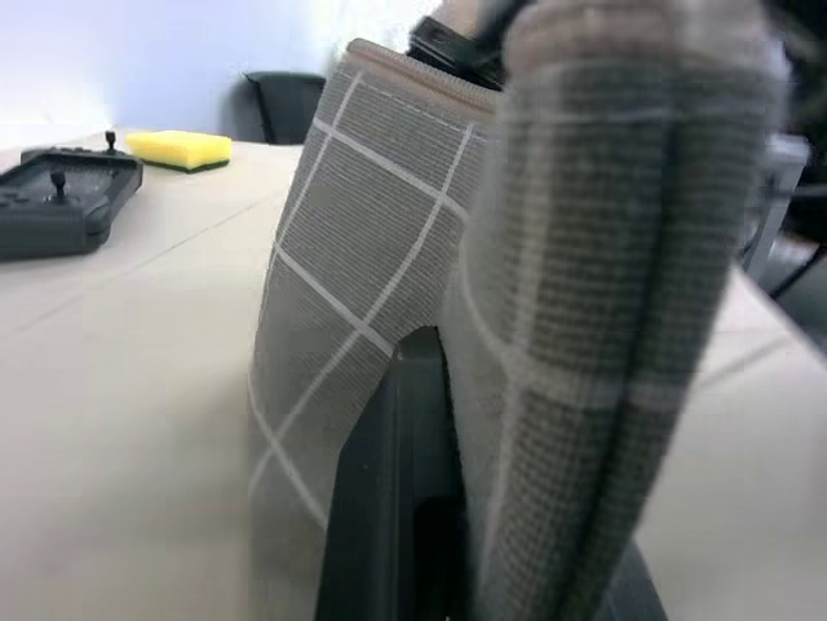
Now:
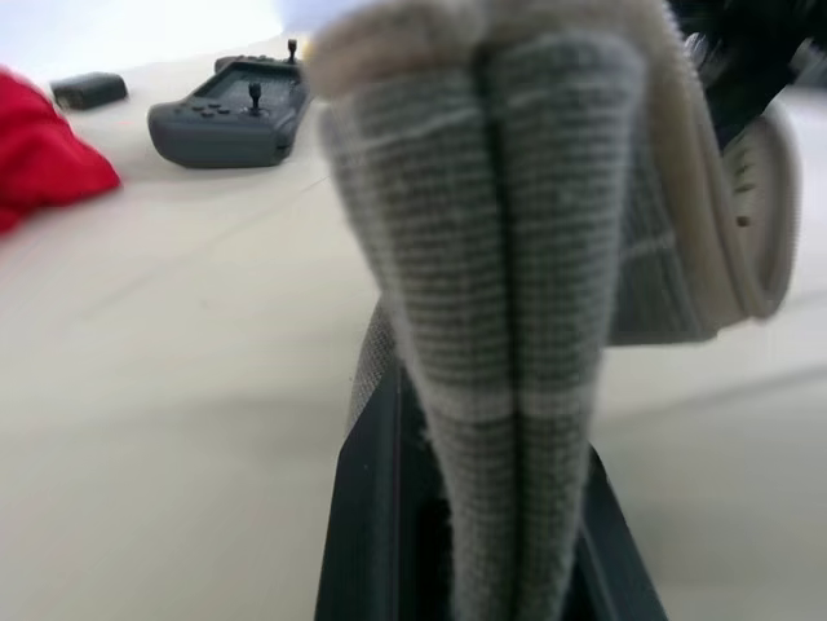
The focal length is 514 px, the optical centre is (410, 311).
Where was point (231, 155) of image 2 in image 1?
[33, 245]
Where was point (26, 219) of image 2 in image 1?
out of view
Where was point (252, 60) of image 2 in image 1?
[66, 151]
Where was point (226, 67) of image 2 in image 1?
[33, 159]
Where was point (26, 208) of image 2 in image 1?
out of view
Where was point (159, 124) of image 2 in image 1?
out of view
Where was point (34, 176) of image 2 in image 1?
out of view
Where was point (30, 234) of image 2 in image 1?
out of view
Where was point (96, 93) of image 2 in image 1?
out of view
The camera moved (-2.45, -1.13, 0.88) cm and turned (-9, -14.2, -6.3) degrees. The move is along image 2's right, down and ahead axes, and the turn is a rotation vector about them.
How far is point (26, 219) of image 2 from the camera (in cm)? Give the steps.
Same point in image 1: out of view, so can't triangulate
Depth ≈ 32.0 cm
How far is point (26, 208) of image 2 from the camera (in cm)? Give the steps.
Same point in image 1: out of view, so can't triangulate
Depth ≈ 31.8 cm
